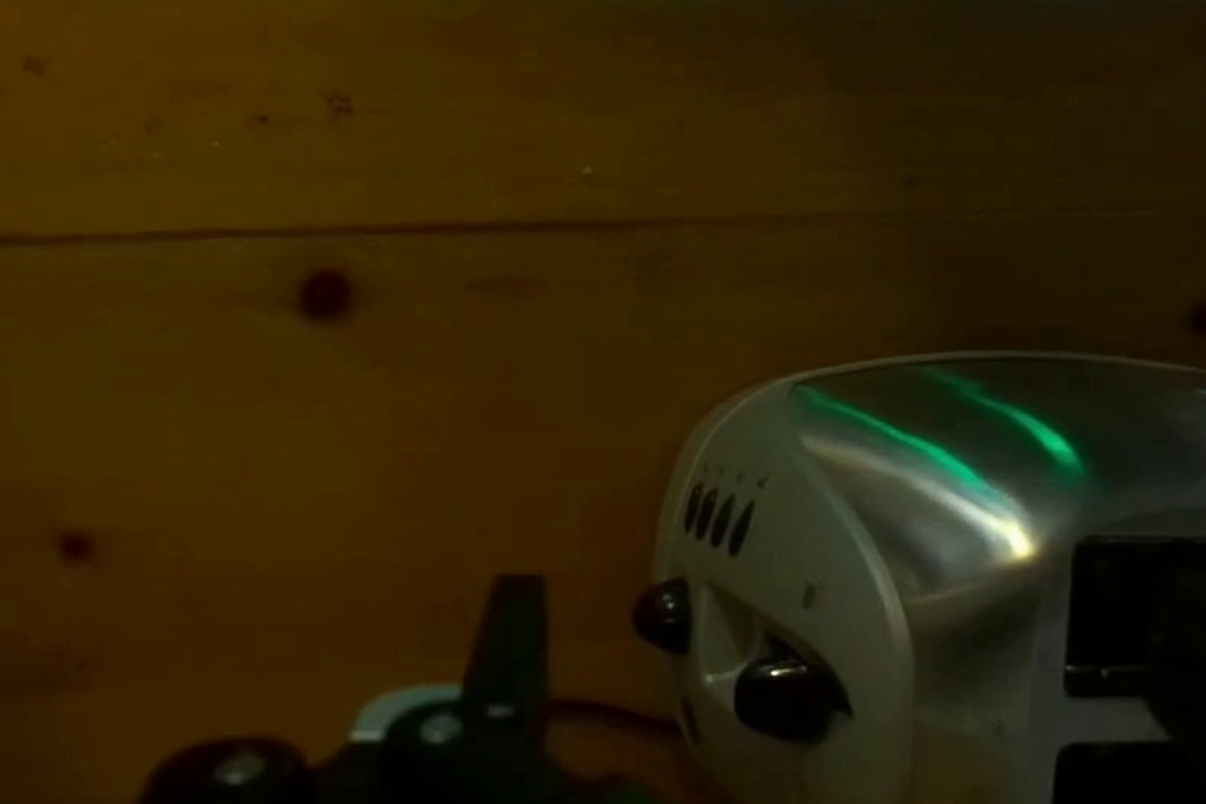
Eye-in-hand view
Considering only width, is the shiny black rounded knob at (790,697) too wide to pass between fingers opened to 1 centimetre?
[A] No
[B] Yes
[B] Yes
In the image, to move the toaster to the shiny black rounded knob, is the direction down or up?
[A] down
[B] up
[A] down
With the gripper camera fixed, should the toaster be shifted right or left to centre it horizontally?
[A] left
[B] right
[A] left
